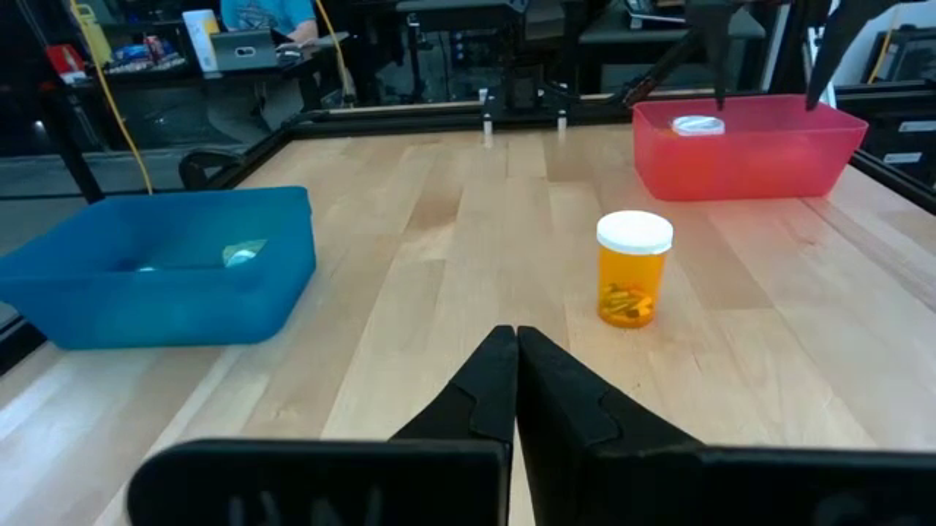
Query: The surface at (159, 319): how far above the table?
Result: 2.6 cm
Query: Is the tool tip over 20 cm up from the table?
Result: no
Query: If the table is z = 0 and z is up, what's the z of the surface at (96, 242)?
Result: 4.2 cm
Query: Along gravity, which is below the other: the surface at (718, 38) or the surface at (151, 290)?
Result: the surface at (151, 290)
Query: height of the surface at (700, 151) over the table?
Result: 5.3 cm
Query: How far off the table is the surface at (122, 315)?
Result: 3.1 cm
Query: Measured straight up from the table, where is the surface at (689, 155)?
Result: 5.0 cm
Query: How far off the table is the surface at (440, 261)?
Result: 0.0 cm
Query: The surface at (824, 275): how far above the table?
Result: 0.0 cm
